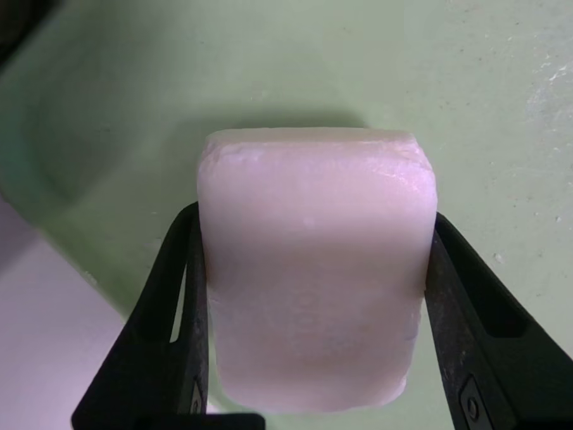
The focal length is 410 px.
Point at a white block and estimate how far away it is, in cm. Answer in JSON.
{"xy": [317, 195], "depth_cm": 10.4}
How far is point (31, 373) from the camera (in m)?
0.181
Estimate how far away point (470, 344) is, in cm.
8.6
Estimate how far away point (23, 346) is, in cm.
17.5
